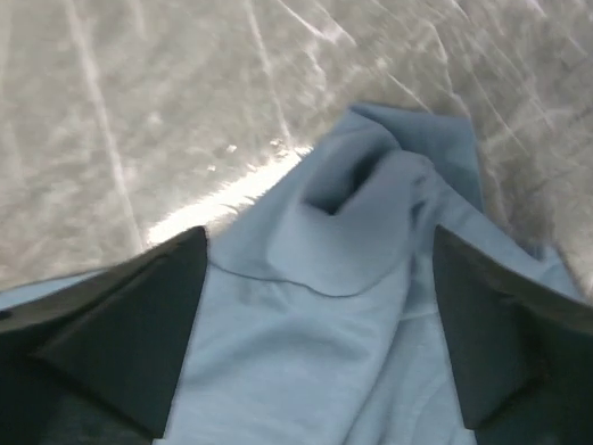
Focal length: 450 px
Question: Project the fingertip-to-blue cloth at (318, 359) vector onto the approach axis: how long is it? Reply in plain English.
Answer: Roughly 1.3 cm.

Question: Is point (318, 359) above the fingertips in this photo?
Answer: No.

